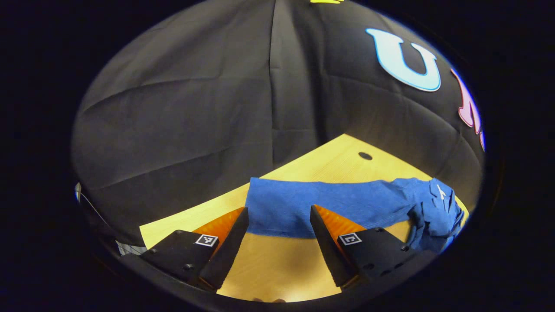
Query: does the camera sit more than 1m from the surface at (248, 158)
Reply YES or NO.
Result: NO
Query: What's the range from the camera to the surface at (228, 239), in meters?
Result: 0.086m from the camera.
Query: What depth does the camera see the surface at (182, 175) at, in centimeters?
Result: 55.2cm, roughly.
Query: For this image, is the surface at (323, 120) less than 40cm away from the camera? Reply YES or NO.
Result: NO
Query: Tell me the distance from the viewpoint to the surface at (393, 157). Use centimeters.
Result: Maybe 43.9cm.
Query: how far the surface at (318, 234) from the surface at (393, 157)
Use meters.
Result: It's about 0.569m.
